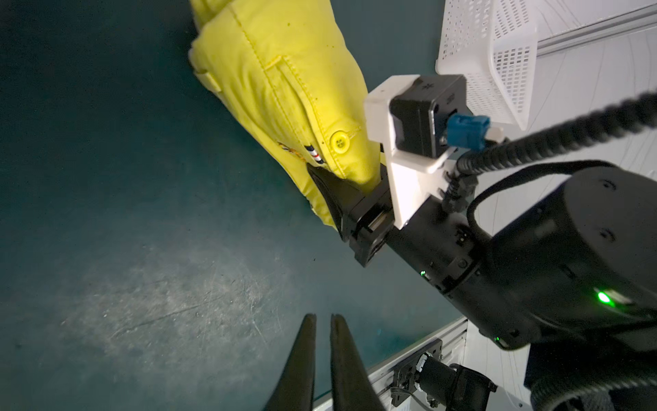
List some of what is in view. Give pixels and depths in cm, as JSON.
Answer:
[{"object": "yellow button", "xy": [339, 140], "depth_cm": 17.1}, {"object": "fabric", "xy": [285, 89], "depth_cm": 15.5}]

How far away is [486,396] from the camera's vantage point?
0.38 metres

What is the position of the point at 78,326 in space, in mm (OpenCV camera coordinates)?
(-164, 79, 152)

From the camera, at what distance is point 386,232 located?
0.594 feet

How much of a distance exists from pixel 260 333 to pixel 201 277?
8.9 centimetres

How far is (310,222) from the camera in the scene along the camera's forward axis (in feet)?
0.89

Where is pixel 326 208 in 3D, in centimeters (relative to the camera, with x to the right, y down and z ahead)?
(0.1, 0.7, 23.8)

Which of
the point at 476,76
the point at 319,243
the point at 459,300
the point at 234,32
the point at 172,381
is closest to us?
the point at 234,32

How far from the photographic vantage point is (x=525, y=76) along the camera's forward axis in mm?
574

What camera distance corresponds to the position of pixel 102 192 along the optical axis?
0.507 feet

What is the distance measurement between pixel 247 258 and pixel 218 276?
0.03 metres

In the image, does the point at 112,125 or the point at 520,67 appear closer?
the point at 112,125

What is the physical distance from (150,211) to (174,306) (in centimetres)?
7.5

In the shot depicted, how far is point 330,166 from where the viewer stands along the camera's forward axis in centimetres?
18.0

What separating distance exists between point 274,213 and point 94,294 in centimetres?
14.2

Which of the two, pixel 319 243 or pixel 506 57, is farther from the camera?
pixel 506 57

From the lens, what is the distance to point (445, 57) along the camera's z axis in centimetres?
43.1

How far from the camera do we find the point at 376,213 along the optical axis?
18.2 cm
